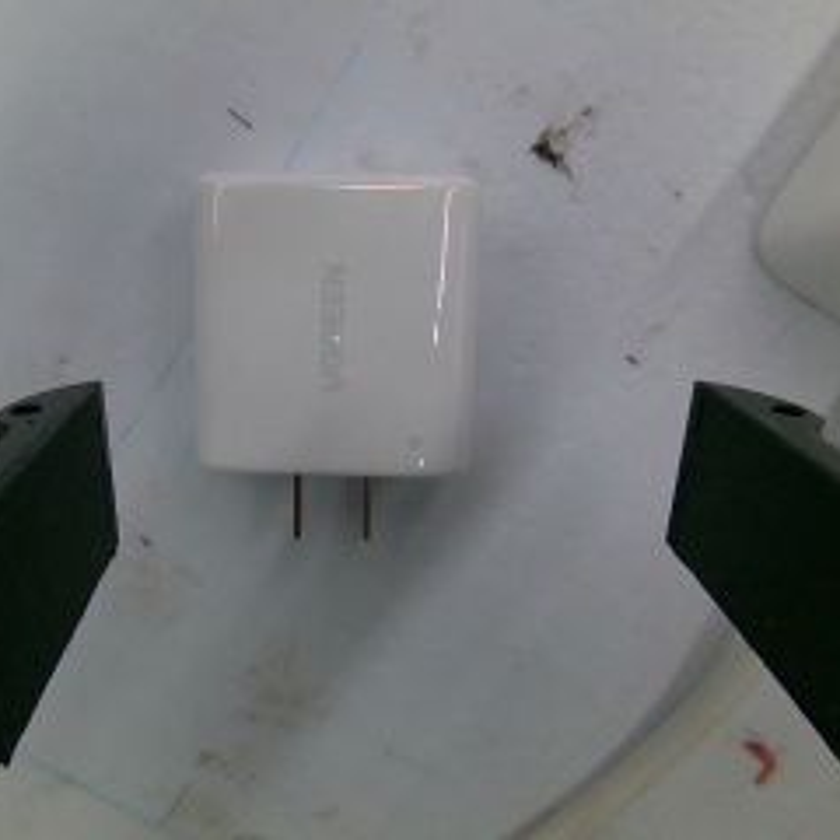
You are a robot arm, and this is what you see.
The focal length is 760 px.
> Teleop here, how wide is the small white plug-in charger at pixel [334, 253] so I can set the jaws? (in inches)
1.8 in or so.
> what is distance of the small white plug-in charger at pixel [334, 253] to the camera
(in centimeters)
Its depth is about 12.2 cm.
